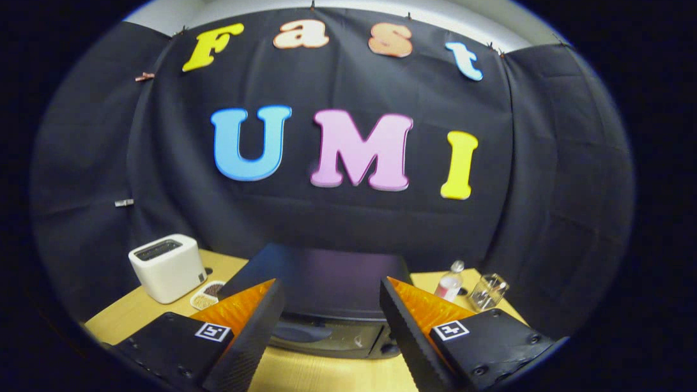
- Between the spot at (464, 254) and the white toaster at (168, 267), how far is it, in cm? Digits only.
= 117.9
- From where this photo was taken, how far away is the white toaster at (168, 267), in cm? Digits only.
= 34.2
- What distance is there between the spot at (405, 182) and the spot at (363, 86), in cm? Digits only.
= 47.4
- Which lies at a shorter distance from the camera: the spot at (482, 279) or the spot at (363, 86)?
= spot at (482, 279)
